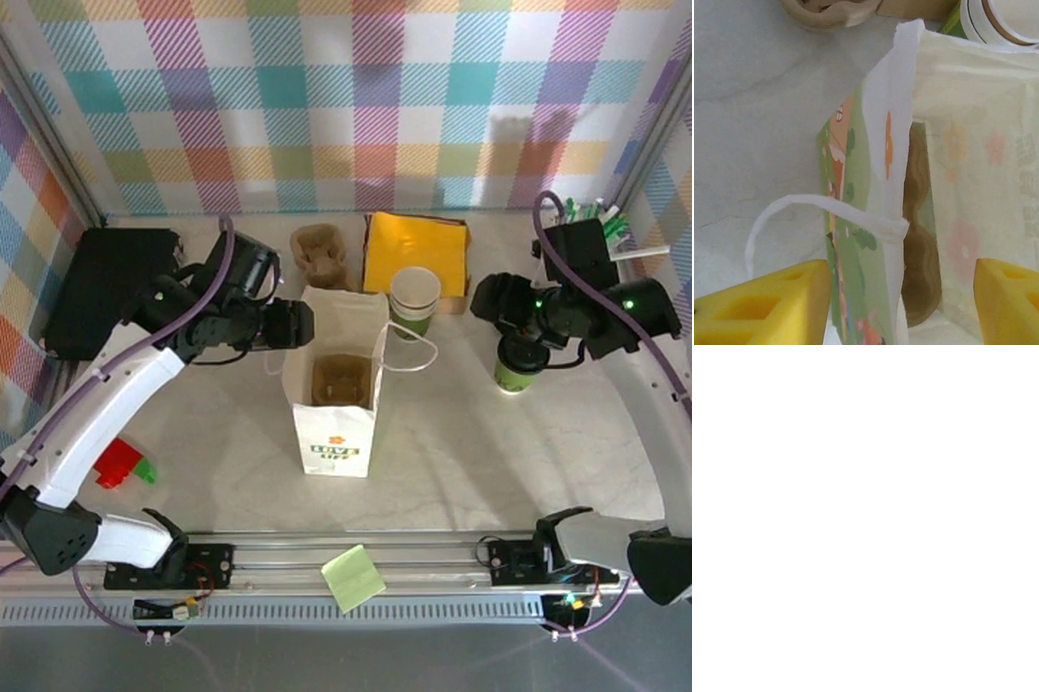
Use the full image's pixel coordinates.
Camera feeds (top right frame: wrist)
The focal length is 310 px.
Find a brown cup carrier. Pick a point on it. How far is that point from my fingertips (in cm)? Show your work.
Where the fingertips would meet: pixel (902, 275), depth ≈ 9.3 cm
Brown cup carrier: pixel (921, 272), depth ≈ 32.8 cm
Forward = object depth - fingertip depth = 32.8 - 9.3 = 23.5 cm
Right of the fingertips ≈ 2.3 cm
Down from the fingertips ≈ 8.6 cm
Distance = sqrt(forward^2 + right^2 + down^2) = sqrt(23.5^2 + 2.3^2 + 8.6^2) = 25.1 cm
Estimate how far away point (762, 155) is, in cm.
32.0
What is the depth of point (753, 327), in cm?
5.7
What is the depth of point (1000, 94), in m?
0.22
